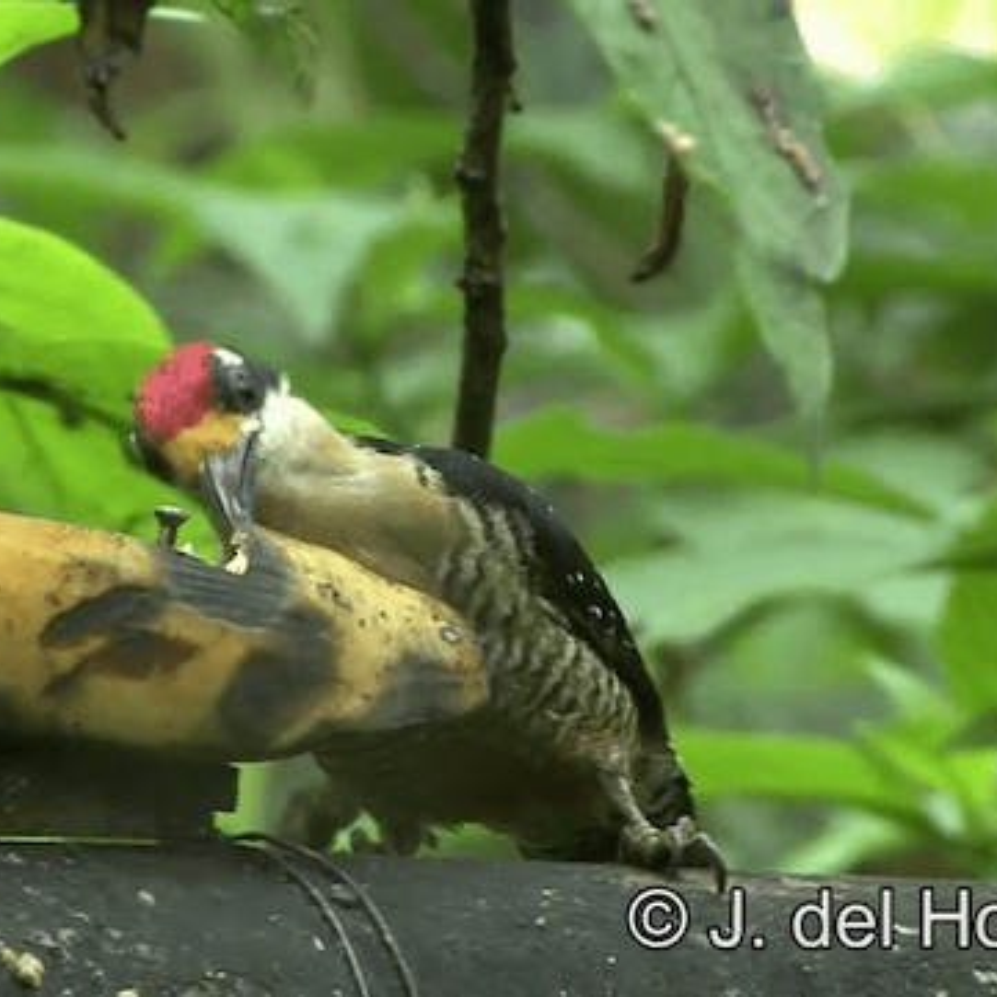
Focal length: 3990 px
### Ignore everything else; how wide is the woodpecker?
~0.062 metres

### What's the range from the camera to the woodpecker?
~0.734 metres

